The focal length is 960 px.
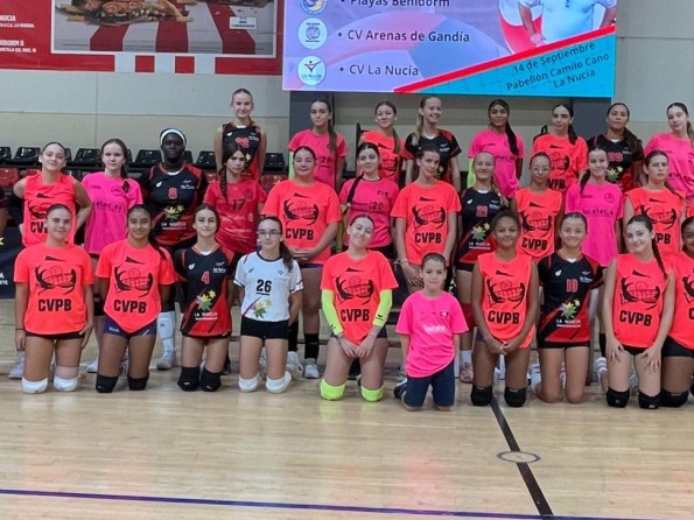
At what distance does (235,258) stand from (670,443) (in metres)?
3.22

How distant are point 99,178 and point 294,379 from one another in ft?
6.35

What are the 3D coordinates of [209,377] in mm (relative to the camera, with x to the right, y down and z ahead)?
(-816, 697, 5755)

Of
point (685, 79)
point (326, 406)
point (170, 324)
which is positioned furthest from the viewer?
point (685, 79)

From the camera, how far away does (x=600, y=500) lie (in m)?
3.62

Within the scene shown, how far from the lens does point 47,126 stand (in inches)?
442

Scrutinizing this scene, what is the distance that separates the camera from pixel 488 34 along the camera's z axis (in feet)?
33.2

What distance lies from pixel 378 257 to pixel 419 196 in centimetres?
64

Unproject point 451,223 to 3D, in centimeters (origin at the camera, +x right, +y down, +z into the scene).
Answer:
(68, -24, 622)

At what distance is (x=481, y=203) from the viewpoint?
20.7 ft

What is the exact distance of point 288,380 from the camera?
5810 millimetres

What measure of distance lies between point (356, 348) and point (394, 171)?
6.32 feet

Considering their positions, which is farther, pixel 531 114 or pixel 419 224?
pixel 531 114

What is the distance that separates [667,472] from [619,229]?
250 centimetres

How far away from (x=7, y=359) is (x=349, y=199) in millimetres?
2620

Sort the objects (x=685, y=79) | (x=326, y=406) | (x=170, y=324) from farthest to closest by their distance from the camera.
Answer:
(x=685, y=79), (x=170, y=324), (x=326, y=406)

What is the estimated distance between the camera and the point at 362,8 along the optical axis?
10155mm

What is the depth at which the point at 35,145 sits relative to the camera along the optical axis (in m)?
11.3

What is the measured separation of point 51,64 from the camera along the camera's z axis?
1110cm

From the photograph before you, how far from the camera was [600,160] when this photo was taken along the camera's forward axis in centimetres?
622

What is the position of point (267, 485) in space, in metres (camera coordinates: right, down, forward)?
(-0.31, 0.88, 3.77)

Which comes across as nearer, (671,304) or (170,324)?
(671,304)

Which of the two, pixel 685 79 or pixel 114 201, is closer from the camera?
pixel 114 201
